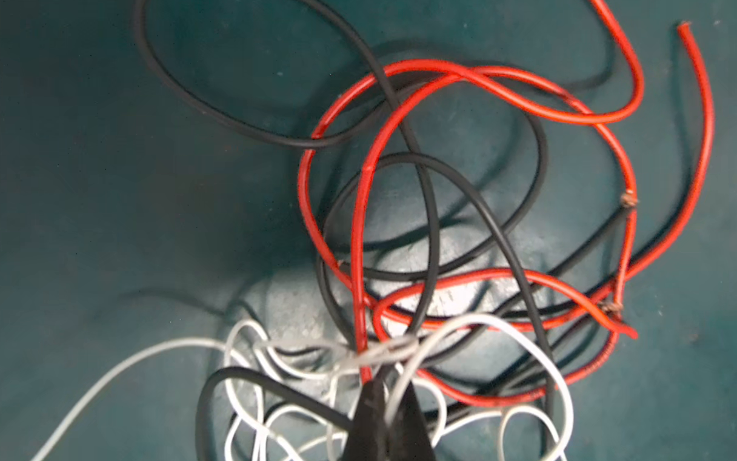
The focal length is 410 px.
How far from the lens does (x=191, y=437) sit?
155 mm

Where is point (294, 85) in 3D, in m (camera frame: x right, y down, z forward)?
(-0.024, -0.045, 0.131)

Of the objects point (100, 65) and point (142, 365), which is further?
point (142, 365)

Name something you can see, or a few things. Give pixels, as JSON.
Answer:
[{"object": "white cable", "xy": [398, 395]}]

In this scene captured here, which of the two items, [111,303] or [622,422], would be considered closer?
[111,303]

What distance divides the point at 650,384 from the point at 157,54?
0.730 ft

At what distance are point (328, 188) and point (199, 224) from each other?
0.043 meters

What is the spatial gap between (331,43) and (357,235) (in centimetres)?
6.1

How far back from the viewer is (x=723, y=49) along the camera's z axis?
14.8 centimetres

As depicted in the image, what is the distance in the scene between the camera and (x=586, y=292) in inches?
6.41

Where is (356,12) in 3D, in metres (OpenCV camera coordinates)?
(-0.004, -0.068, 0.128)

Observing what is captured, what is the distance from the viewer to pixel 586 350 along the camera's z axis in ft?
0.556

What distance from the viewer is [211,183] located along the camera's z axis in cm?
13.5

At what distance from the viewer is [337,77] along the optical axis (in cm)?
13.2

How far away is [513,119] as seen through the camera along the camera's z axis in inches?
5.63

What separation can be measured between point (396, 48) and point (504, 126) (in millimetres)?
47

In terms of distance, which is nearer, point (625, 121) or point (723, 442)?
point (625, 121)

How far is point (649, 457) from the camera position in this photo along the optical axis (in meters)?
0.187
